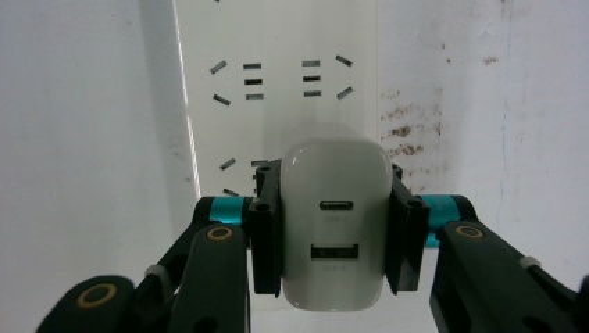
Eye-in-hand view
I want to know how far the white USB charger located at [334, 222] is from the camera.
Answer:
~8.6 centimetres
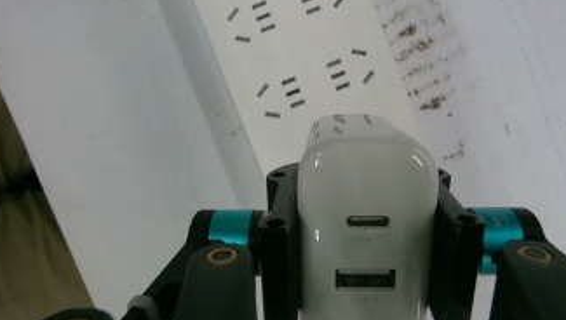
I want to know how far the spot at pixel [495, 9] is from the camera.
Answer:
~21.6 centimetres
